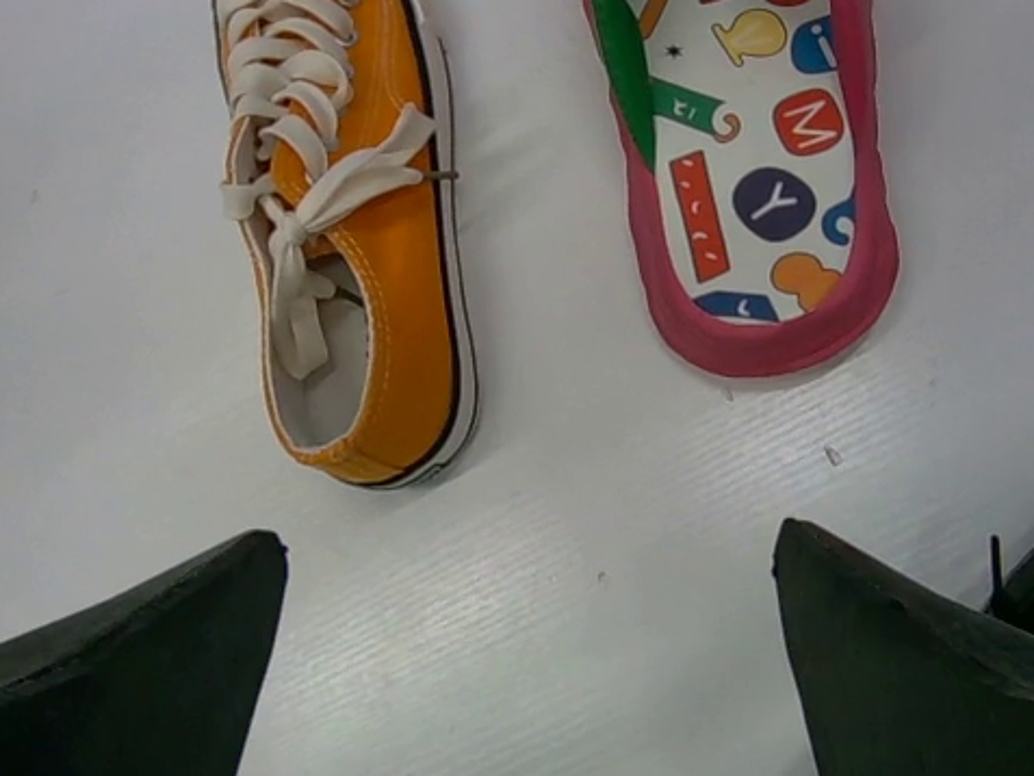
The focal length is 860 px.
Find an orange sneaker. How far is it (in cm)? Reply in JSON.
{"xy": [328, 50], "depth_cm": 30.0}
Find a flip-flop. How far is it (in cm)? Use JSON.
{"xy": [729, 16], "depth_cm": 29.2}
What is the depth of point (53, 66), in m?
0.40
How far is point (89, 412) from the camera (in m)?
0.36
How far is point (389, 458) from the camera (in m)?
0.28
